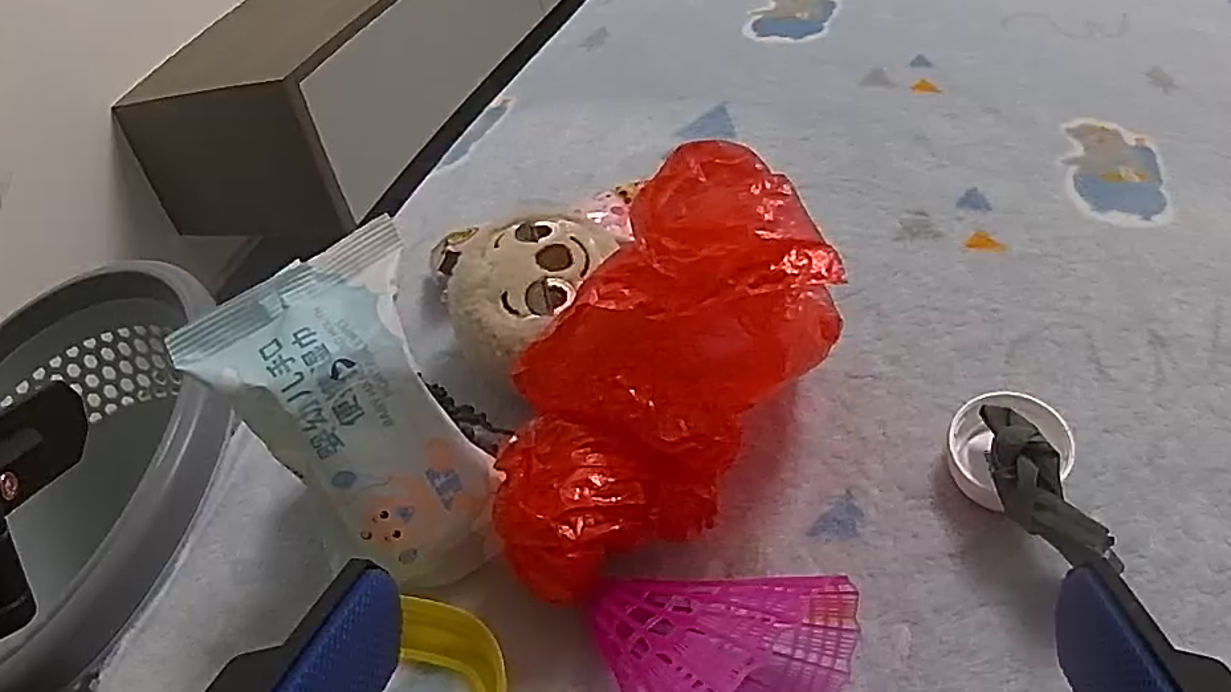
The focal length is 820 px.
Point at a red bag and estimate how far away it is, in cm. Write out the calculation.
Position in the image: (713, 310)
Opposite edges: (518, 574), (796, 192)
Apparent size = sqrt((796 - 518)**2 + (574 - 192)**2) = 472 px
Physical size ~ 12.2 cm
Depth = focal length * physical size / apparent size = 820 * 12.2 / 472 = 21.2 cm
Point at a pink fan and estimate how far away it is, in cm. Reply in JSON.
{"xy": [736, 670], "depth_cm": 16.7}
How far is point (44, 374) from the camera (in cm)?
35.6
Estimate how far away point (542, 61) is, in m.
0.474
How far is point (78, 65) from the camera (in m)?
0.664
